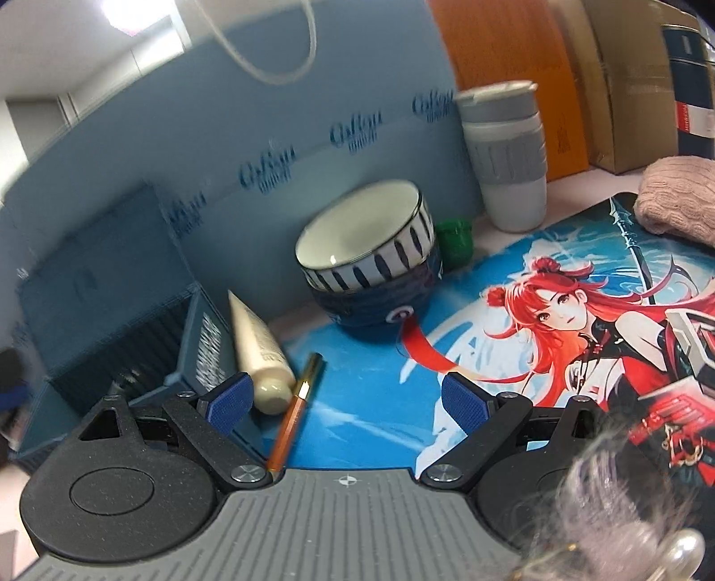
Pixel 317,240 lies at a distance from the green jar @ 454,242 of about 11.7 cm.
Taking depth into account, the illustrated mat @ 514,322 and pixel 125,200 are 31.6 cm apart.
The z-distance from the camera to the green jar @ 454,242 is 27.7 cm.
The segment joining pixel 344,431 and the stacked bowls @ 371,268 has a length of 10.7 cm.
